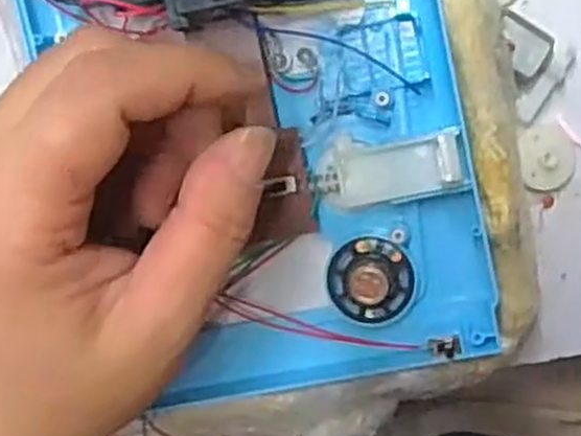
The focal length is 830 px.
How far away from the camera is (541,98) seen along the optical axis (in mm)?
284

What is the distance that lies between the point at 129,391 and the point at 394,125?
116mm

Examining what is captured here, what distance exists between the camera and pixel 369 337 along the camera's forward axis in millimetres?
278

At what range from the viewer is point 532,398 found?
37.2 cm

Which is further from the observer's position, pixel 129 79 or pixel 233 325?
pixel 233 325

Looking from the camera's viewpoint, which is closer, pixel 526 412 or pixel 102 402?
pixel 102 402

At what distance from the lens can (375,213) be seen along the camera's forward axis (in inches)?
10.76

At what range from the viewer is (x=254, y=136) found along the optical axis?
0.704 ft

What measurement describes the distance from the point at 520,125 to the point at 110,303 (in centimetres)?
15.4

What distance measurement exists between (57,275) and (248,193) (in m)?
0.05

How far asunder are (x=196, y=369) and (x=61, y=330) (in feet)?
0.30

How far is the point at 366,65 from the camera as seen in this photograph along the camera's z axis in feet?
0.88

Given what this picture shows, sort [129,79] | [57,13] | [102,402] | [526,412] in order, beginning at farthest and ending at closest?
[526,412] > [57,13] > [102,402] > [129,79]

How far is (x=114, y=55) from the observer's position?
0.20 metres

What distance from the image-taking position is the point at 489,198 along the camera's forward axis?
25.8cm

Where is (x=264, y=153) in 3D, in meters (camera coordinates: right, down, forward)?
(-0.006, -0.017, 0.217)

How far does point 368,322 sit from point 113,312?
9.4 centimetres

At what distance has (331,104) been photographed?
0.27m

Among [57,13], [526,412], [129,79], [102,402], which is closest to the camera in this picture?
[129,79]

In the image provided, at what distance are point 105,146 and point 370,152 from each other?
9.5 cm

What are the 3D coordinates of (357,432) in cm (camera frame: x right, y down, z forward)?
(2.4, 7.4, 29.2)

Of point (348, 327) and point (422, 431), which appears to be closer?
point (348, 327)

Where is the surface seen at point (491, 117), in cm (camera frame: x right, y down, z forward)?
(6.3, -3.1, 25.5)
